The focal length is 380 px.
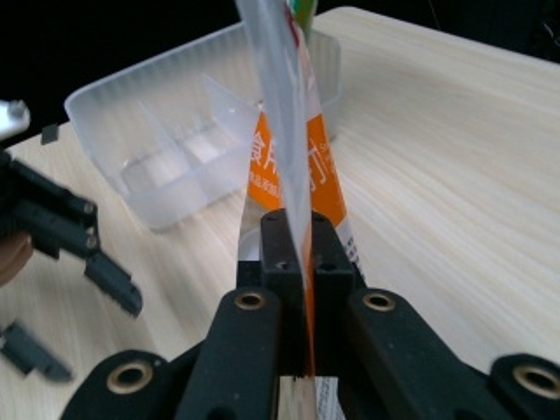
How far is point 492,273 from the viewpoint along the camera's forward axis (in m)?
0.266

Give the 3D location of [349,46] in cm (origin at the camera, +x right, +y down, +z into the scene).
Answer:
(9.7, -23.2, 54.5)

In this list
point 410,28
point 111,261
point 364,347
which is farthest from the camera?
point 410,28

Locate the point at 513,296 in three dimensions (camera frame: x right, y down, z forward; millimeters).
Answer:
(149, 55, 253)

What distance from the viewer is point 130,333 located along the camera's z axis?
26.8 centimetres

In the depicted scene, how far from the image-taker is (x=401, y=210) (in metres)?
0.317

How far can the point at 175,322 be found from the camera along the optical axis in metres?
0.271

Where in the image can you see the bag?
(287, 132)

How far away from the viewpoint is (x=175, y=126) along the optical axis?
423 millimetres

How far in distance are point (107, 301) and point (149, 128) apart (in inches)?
7.84

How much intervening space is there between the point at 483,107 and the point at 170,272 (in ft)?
1.138

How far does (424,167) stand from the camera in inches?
13.77

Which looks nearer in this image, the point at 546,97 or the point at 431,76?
the point at 546,97

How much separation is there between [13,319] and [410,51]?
531mm

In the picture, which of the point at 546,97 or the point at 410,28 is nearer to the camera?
the point at 546,97

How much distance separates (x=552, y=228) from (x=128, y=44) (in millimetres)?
885

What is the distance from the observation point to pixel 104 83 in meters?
0.360

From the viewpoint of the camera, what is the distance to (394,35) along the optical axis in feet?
1.796
